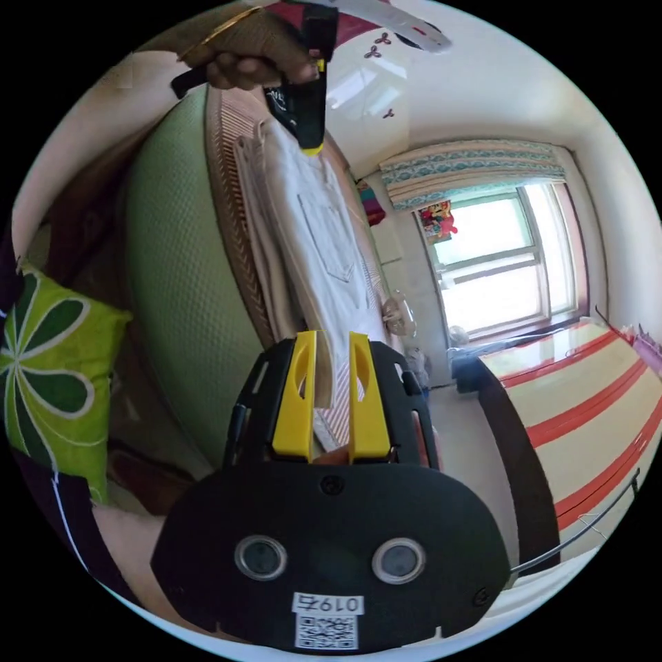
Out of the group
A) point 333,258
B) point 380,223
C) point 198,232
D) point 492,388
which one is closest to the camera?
point 198,232

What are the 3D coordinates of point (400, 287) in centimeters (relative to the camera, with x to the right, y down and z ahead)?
(81.6, -62.8, 229.8)

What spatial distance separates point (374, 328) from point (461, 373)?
6.448ft

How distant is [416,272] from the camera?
7.235 feet

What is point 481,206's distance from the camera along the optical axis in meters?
1.807

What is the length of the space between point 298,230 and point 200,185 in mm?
173

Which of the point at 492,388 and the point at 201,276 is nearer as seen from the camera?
the point at 201,276

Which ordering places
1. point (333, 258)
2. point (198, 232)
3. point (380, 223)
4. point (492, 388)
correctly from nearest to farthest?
1. point (198, 232)
2. point (333, 258)
3. point (492, 388)
4. point (380, 223)

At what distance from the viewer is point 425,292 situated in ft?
7.416

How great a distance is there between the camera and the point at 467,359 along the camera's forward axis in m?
2.011

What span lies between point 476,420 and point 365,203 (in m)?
2.933

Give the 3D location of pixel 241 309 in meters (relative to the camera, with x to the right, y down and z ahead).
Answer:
(-0.127, -0.038, 0.245)

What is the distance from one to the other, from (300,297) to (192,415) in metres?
0.250

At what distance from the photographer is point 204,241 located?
207 mm

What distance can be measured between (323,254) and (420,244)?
226.1 cm

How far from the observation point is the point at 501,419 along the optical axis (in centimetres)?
127.2

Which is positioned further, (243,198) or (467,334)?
(467,334)

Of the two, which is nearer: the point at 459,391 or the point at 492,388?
the point at 492,388

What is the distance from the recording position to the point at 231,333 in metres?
0.232

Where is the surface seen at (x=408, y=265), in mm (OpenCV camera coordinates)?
(907, -891, 2198)

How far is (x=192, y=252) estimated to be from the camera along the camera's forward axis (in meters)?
0.198

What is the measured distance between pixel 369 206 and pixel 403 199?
1.423 feet

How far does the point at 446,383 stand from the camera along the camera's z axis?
2554mm
